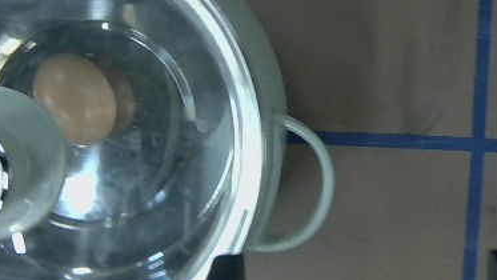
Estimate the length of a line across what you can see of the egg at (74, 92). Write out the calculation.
Real size ≈ 5.7 cm
Edge pixels: (49, 59), (107, 136)
Size in pixels = sqrt((107 - 49)^2 + (136 - 59)^2) = 96 px
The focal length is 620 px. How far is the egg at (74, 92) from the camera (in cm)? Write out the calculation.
Depth = focal length * real size / size in pixels = 620 * 5.7 / 96 = 36.8 cm
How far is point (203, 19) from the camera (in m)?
0.31
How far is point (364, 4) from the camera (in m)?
0.44
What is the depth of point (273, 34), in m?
0.44
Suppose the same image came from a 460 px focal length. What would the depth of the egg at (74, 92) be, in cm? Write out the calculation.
Depth = focal length * real size / size in pixels = 460 * 5.7 / 96 = 27.3 cm
